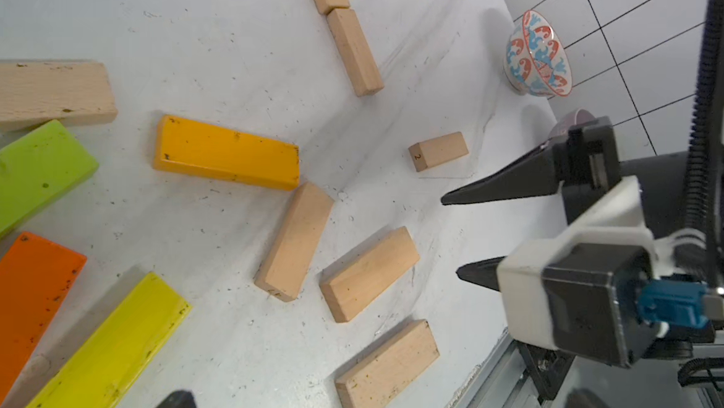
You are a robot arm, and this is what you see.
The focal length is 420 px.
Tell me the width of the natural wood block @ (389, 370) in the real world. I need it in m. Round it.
0.03 m.
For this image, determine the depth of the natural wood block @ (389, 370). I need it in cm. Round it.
30 cm.
